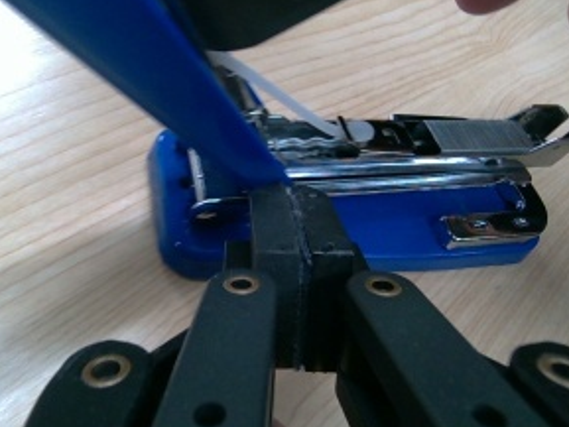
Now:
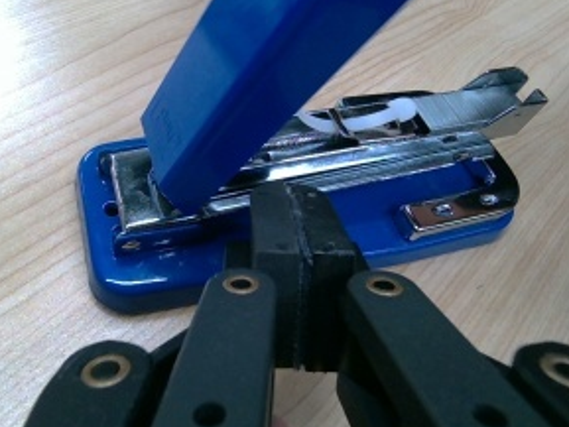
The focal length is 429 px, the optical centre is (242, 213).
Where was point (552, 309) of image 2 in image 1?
[560, 315]
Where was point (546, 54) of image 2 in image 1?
[560, 91]
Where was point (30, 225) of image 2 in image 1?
[103, 187]
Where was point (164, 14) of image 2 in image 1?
hidden
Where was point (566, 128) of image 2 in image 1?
out of view
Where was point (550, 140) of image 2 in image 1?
[562, 168]
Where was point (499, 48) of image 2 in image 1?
[519, 81]
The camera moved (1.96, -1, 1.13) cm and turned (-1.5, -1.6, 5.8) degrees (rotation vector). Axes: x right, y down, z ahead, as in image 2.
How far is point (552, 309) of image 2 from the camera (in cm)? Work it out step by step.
Match in image 1: (560, 315)
Lens distortion: small
Without the rotation = (560, 315) rotated by (1.5, 1.6, -5.8) degrees = (586, 272)
Shift in y = 272 - 309 = -37 px
Pixels from centre = 272 - 213 = 59 px
Depth = (focal length * move down - pixels from centre * move ahead) / shift = (429 * (-1) - 59 * 1.13) / (-37) = (-429 - 66.67) / (-37) = -495.67 / (-37) = 13.4 cm
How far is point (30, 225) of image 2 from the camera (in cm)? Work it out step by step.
Match in image 1: (103, 187)
Lens distortion: small
Without the rotation = (103, 187) rotated by (1.5, 1.6, -5.8) degrees = (113, 189)
Shift in x = 113 - 30 = 83 px
Pixels from centre = 113 - 242 = -129 px
Depth = (focal length * move right - pixels from centre * move ahead) / shift = (429 * 1.96 - (-129) * 1.13) / 83 = (840.84 - (-145.77)) / 83 = 986.61 / 83 = 11.9 cm
